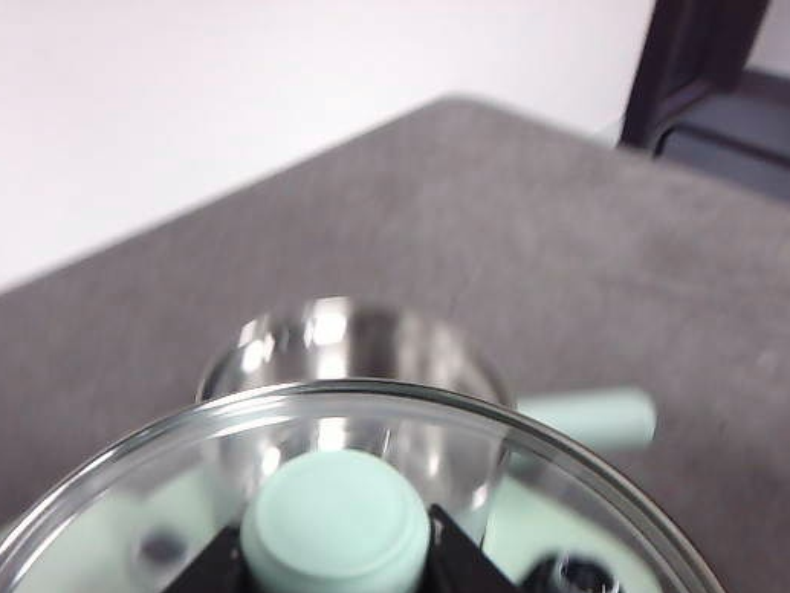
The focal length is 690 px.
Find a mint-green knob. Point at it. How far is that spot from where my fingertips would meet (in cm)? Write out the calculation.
Where the fingertips would meet: at (342, 534), depth ≈ 12.3 cm
Mint-green knob: at (333, 531), depth ≈ 10.8 cm
Forward = object depth − fingertip depth = 10.8 − 12.3 = -1.5 cm
Right of the fingertips ≈ -0.1 cm
Down from the fingertips ≈ -0.4 cm
Total distance = √(forward² + right² + down²) = √((-1.5)² + (-0.1)² + (-0.4)²) = 1.6 cm
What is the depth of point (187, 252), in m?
0.674
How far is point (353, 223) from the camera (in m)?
0.717
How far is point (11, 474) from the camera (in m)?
0.477
